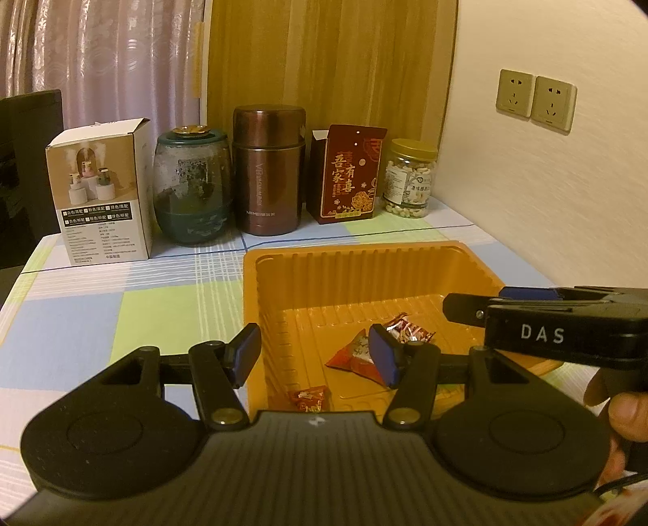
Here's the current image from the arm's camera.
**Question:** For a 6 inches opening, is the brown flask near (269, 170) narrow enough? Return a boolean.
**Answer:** True

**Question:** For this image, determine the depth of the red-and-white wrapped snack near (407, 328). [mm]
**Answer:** Around 293 millimeters.

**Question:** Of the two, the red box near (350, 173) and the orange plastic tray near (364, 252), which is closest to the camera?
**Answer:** The orange plastic tray.

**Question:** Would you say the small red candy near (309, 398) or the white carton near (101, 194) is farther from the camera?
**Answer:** The white carton.

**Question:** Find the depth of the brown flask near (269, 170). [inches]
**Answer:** Around 16 inches.

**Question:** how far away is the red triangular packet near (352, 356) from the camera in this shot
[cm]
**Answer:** Around 25 centimeters.

